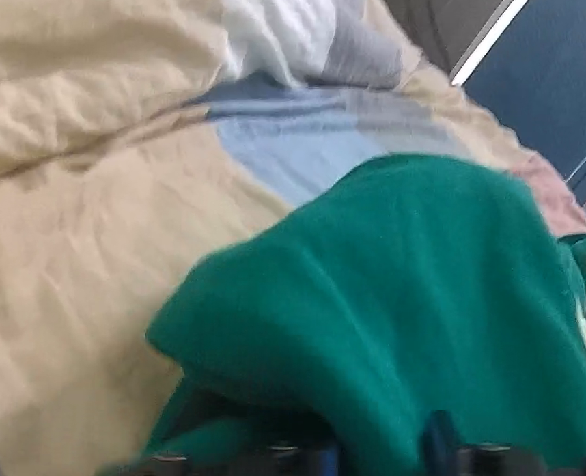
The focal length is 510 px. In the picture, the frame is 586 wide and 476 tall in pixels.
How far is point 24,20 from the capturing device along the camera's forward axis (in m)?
0.246

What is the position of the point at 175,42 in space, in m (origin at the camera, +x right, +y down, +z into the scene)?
(-0.080, -0.127, 0.310)

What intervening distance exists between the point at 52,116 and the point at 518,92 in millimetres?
1176

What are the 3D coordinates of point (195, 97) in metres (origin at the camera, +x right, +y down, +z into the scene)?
(-0.074, -0.104, 0.363)

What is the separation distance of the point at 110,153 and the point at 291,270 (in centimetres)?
19.3

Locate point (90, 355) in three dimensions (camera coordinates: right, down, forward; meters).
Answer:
(-0.085, 0.045, 0.195)

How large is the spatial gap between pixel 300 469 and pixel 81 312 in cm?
15.1

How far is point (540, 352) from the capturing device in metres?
0.157

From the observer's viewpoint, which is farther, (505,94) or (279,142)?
(505,94)

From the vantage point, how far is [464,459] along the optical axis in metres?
0.094

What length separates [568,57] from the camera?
1.074 metres

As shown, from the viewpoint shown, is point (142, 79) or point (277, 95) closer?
point (142, 79)

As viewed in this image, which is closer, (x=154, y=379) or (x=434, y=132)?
(x=154, y=379)

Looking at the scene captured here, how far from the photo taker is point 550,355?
0.155 meters

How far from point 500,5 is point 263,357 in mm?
1262

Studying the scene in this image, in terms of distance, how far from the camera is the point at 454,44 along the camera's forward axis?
3.952ft

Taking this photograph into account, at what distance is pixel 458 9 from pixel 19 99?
118.5cm

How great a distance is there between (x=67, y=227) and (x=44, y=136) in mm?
60

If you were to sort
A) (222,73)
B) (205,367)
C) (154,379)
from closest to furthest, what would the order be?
(205,367) → (154,379) → (222,73)

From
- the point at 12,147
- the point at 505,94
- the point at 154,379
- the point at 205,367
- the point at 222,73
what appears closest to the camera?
the point at 205,367

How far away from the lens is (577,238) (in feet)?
1.472

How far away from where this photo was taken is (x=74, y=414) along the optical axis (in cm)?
17.2

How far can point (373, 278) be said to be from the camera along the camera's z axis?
15.6 centimetres
